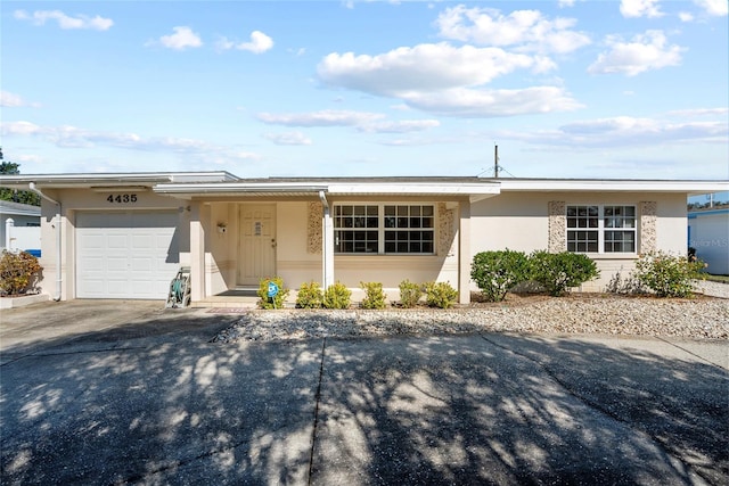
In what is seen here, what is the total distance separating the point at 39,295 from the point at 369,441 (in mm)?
11018

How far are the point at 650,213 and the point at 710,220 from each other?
9406 millimetres

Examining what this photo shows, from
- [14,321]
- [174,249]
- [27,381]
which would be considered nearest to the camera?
[27,381]

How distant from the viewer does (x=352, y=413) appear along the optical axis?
429cm

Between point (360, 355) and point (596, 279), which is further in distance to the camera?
point (596, 279)

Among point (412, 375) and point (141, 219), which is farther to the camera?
point (141, 219)

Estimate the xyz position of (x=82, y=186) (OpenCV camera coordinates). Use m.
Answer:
(-6.74, -1.36, 10.67)

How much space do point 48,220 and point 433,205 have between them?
9947mm

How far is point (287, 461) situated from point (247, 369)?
2448mm

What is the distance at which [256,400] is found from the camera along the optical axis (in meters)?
4.65

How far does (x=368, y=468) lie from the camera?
3318 millimetres

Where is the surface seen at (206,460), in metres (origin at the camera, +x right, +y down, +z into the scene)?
(-1.22, 1.69, 3.46)

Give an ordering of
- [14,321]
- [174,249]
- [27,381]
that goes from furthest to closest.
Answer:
[174,249]
[14,321]
[27,381]

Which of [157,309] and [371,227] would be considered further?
[371,227]

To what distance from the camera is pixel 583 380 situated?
5.15 meters

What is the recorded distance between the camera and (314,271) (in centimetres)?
1188

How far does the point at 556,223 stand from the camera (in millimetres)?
12352

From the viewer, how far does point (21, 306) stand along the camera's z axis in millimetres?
10523

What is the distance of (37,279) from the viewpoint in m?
11.5

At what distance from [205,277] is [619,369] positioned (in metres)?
8.65

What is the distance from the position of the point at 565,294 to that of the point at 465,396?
8.15 m

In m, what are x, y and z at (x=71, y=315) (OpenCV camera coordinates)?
(-6.17, 1.53, 9.39)

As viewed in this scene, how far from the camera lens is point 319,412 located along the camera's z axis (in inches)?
171
